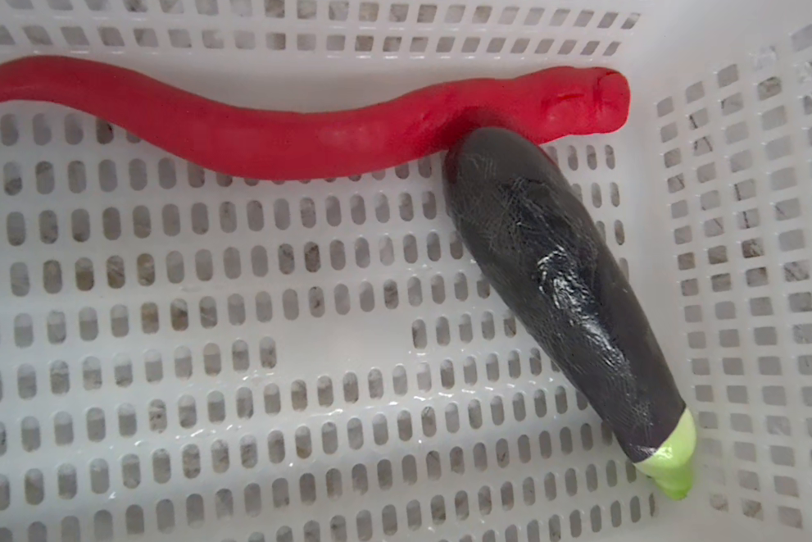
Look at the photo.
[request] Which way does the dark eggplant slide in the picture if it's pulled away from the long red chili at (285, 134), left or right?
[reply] right
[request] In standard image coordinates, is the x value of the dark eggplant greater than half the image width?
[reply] yes
